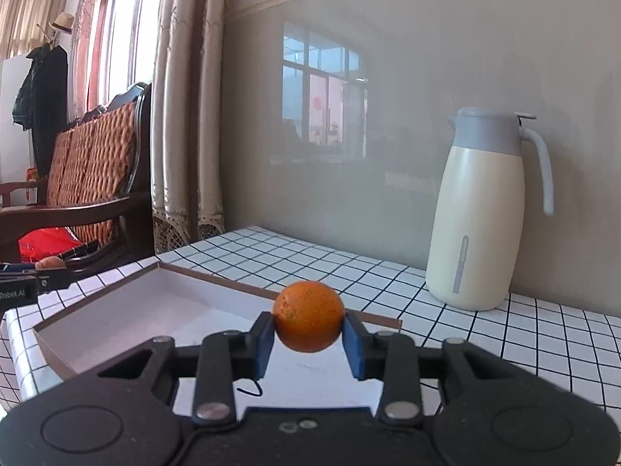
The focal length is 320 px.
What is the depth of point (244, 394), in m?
0.262
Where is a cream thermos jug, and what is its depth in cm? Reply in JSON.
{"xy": [480, 208], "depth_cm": 36.7}
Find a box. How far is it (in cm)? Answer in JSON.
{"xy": [186, 305], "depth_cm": 39.7}
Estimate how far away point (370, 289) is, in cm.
47.3
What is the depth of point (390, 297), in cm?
45.2
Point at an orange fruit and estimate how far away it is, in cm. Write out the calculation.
Pixel: (308, 311)
Edge pixels: (308, 281), (308, 352)
Size in pixels = 352 - 281 = 71 px
Real size: about 3.2 cm
Depth = focal length * real size / size in pixels = 320 * 3.2 / 71 = 14.4 cm
